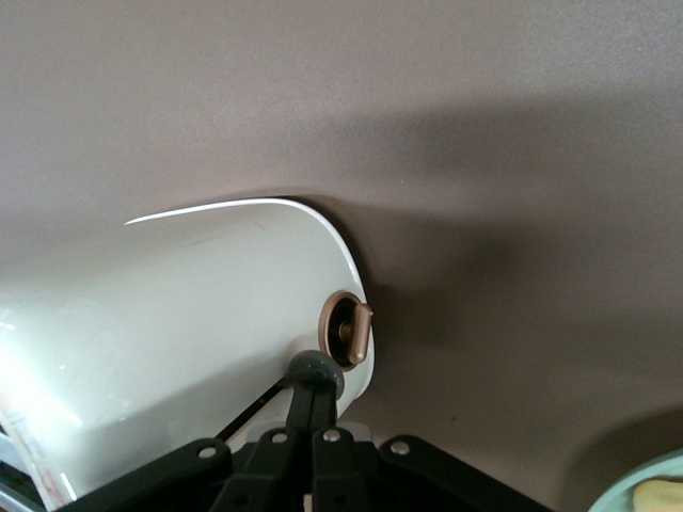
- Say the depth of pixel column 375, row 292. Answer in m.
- about 0.245 m
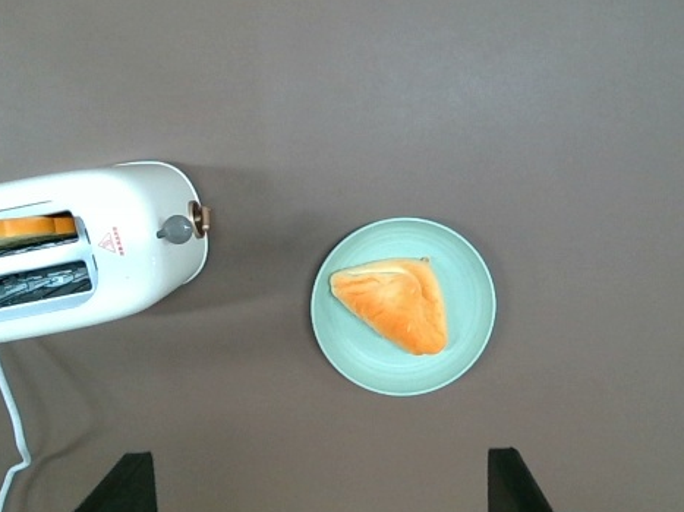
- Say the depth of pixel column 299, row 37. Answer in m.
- about 0.589 m
